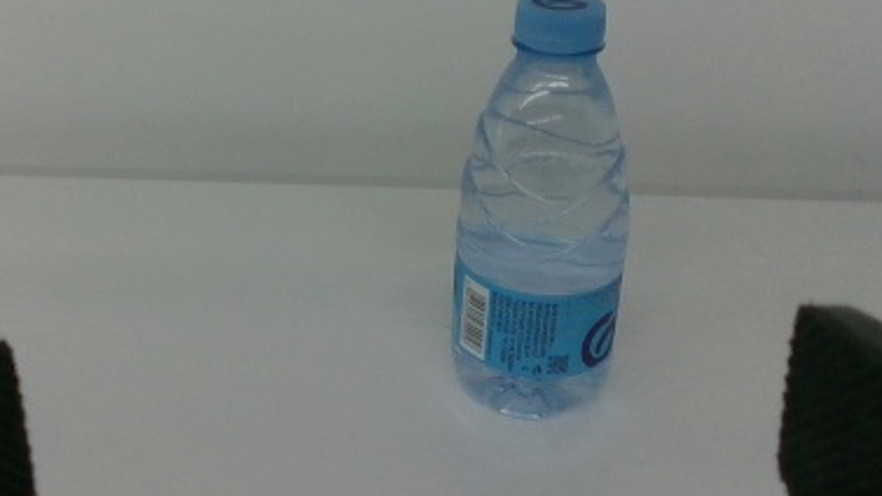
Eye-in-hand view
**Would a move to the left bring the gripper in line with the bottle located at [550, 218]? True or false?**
False

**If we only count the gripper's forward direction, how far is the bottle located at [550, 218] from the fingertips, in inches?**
~9.4 in

